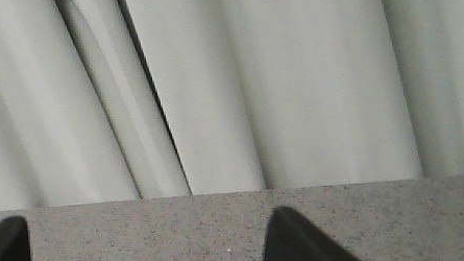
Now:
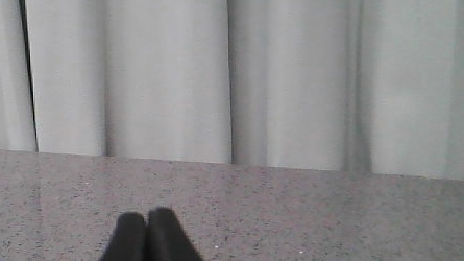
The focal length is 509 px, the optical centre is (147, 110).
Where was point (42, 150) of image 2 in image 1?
[196, 193]
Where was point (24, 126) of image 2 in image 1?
[172, 172]
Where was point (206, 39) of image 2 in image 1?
[363, 42]
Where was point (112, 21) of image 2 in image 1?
[239, 42]
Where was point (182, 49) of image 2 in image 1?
[334, 60]
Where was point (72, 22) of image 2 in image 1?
[197, 58]
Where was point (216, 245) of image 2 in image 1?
out of view
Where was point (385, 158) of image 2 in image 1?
out of view
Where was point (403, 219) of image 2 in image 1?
out of view
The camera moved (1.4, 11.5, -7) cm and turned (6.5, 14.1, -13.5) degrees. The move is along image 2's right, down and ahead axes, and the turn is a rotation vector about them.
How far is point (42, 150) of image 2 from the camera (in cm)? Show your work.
Match in image 1: (196, 193)
Lens distortion: small
With the camera's turn undone = (196, 193) rotated by (-6.5, -14.1, 13.5) degrees = (42, 249)
Shift in y = 249 - 150 = 99 px
Pixels from centre = 249 - 110 = 139 px
Depth = (focal length · move down - pixels from centre · move ahead) / shift = (509 · 11.5 - 139 · (-7)) / 99 = (5853.5 - (-973)) / 99 = 6826.5 / 99 = 69.0 cm
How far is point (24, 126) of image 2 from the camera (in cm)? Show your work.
Match in image 1: (172, 172)
Lens distortion: small
With the camera's turn undone = (172, 172) rotated by (-6.5, -14.1, 13.5) degrees = (23, 223)
Shift in y = 223 - 126 = 97 px
Pixels from centre = 223 - 110 = 113 px
Depth = (focal length · move down - pixels from centre · move ahead) / shift = (509 · 11.5 - 113 · (-7)) / 97 = (5853.5 - (-791)) / 97 = 6644.5 / 97 = 68.5 cm
